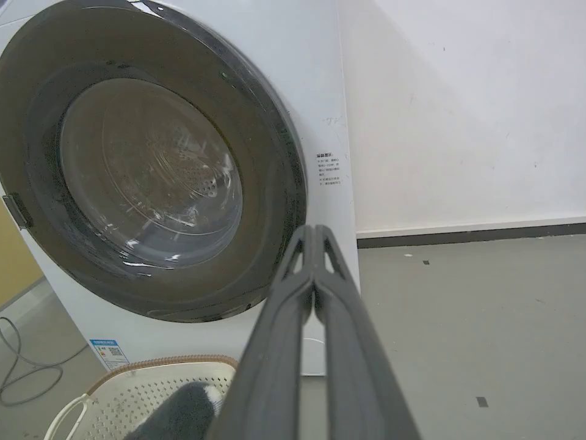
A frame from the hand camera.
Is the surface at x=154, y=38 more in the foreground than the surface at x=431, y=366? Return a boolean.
True
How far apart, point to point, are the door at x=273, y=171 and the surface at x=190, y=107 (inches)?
5.9 inches.
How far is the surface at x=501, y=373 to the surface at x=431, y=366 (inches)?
5.4 inches.
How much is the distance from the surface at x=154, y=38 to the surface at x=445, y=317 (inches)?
32.0 inches.
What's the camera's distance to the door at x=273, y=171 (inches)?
15.3 inches.
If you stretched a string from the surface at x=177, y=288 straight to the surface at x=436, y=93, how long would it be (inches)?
32.1 inches.
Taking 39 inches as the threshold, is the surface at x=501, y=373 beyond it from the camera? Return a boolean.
False
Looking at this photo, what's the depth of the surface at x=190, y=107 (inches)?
16.4 inches.
